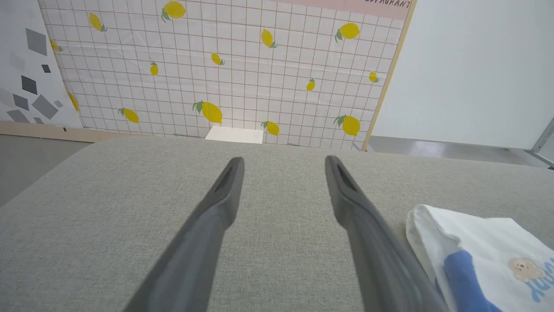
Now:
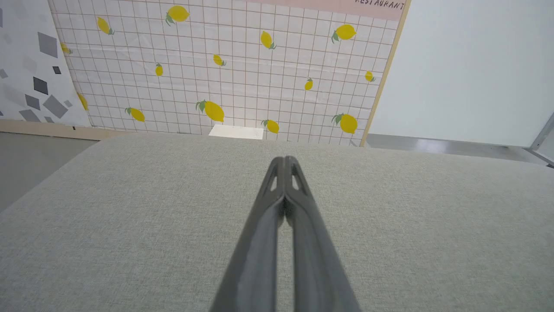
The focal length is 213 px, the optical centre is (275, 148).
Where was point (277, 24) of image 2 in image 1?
[279, 21]
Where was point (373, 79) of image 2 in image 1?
[377, 79]
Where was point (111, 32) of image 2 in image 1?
[104, 29]
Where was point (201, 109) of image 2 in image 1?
[199, 110]
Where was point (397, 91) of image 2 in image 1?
[400, 92]
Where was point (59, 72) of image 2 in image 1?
[48, 70]
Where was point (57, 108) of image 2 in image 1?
[47, 109]
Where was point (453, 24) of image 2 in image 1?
[458, 24]
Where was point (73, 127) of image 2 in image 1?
[64, 128]
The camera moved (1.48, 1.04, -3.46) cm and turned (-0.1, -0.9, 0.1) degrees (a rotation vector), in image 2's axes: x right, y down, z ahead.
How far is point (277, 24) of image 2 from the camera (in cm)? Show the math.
Match in image 1: (279, 21)
Lens distortion: small
Corrected for the turn = (279, 21) rotated by (0.1, 0.9, -0.1) degrees = (282, 20)
Parallax in x = 282 - 277 = 5 px, too small to triangulate
Estimated depth ~ 75.6 cm
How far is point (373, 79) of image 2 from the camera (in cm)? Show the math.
Match in image 1: (377, 79)
Lens distortion: small
Corrected for the turn = (377, 79) rotated by (0.1, 0.9, -0.1) degrees = (381, 78)
Parallax in x = 381 - 373 = 8 px, too small to triangulate
Estimated depth ~ 85.2 cm
